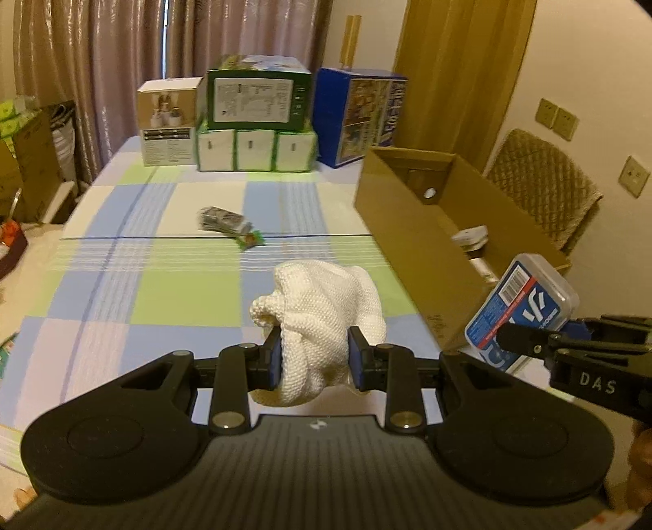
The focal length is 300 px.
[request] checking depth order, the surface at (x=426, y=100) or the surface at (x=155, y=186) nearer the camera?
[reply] The surface at (x=155, y=186).
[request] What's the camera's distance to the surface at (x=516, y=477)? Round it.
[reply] 4 centimetres.
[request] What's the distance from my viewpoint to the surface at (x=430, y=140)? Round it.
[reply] 93 centimetres.
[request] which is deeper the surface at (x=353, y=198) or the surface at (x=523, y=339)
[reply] The surface at (x=353, y=198).
